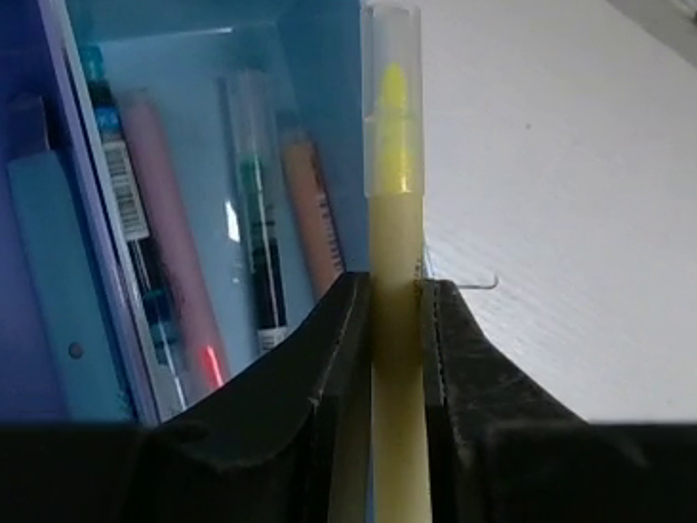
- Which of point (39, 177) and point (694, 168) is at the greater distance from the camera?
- Point (694, 168).
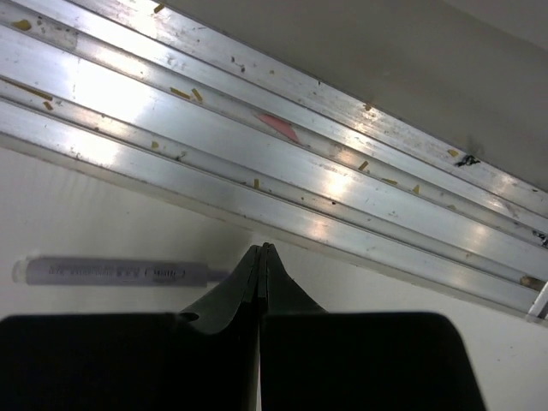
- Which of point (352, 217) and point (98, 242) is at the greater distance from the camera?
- Point (352, 217).
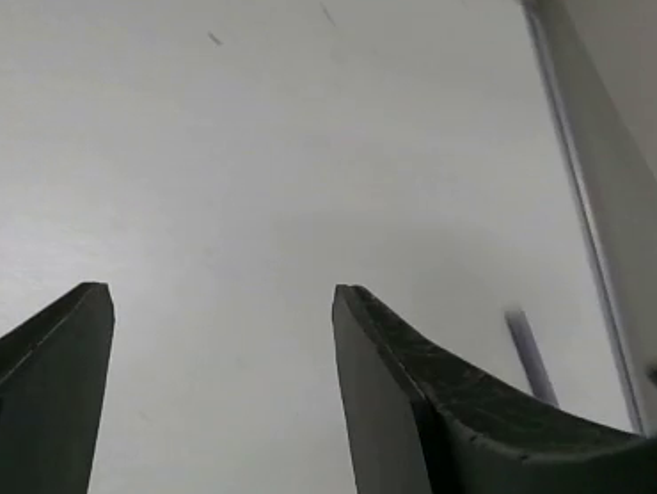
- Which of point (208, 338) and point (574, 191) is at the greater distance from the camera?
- Point (574, 191).
